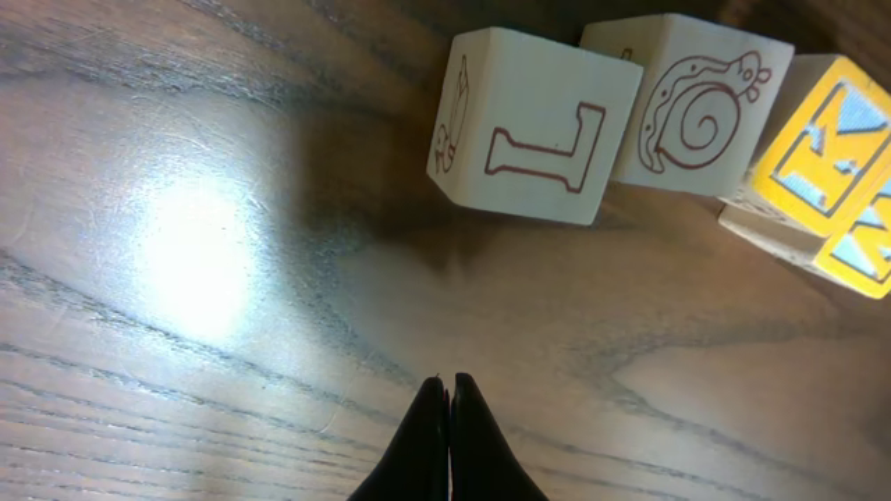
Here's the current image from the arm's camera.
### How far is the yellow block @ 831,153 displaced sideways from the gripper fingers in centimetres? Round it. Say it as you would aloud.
Right: eight centimetres.

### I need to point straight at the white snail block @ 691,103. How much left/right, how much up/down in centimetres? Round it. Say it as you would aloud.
Right: five centimetres, then up: six centimetres.

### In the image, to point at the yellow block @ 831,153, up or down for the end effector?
Up.

